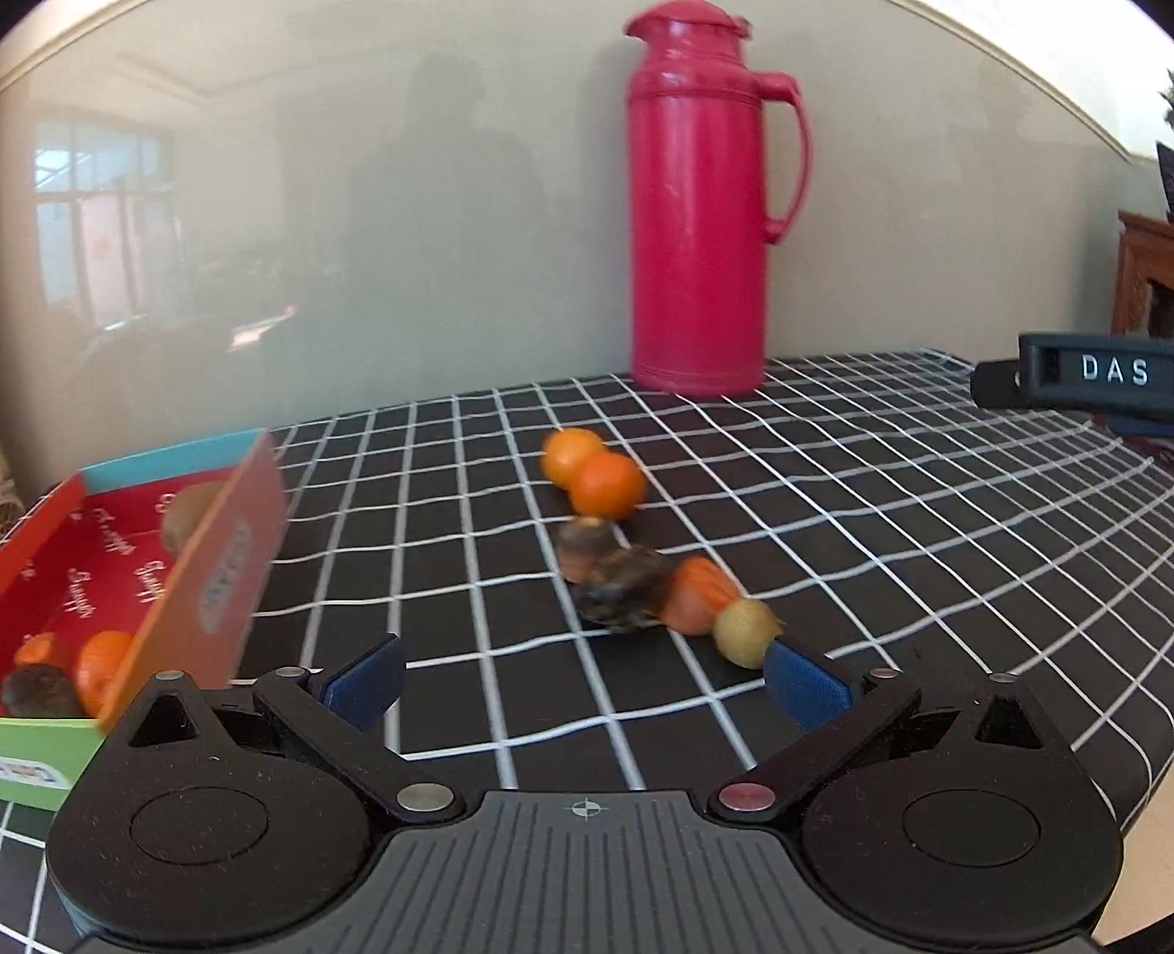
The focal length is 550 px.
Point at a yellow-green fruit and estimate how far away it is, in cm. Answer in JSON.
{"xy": [744, 632], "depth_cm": 18.7}
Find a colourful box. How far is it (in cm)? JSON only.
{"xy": [199, 580], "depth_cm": 17.7}
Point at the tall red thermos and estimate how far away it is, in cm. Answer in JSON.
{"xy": [704, 199], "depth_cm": 39.6}
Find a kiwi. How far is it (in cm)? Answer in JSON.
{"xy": [186, 514], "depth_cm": 23.3}
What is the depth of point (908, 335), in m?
0.629
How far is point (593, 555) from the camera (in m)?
0.237
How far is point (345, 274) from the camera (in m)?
0.450
